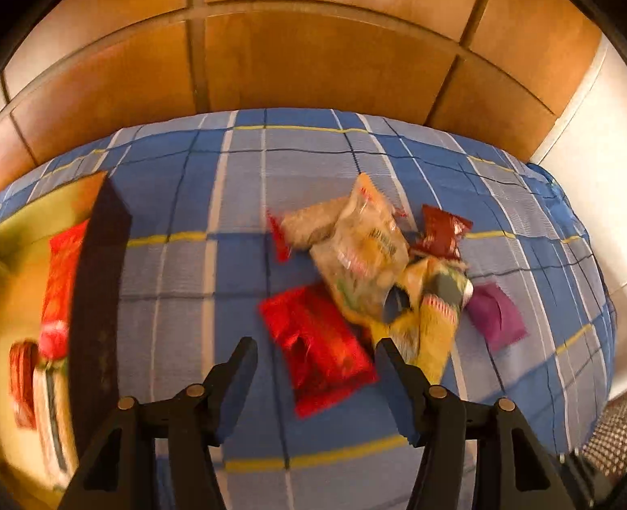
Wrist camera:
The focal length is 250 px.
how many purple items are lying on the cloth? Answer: just one
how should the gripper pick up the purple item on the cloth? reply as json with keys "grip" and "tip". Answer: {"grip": "gentle pinch", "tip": "close the jaws slowly around its sides and lift it straight up, so it doesn't get crushed"}
Estimate depth: pixel (x=245, y=253). A rough figure will do. Answer: The distance from the camera to pixel (x=245, y=253) is 175mm.
Please tell me the depth of the checked bedsheet seen at (x=236, y=277) as seen from the camera. A rough figure will do. Answer: Along the camera's viewing axis, the checked bedsheet seen at (x=236, y=277) is 165mm out.
Estimate the real-world distance between the checked bedsheet seen at (x=236, y=277) and pixel (x=525, y=218). A rough figure will do. Answer: As the crow flies, the checked bedsheet seen at (x=236, y=277) to pixel (x=525, y=218) is 399mm.
does pixel (x=525, y=218) exceed 600mm in distance from the camera
True or false? Answer: false
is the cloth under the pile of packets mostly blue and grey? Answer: yes, it is
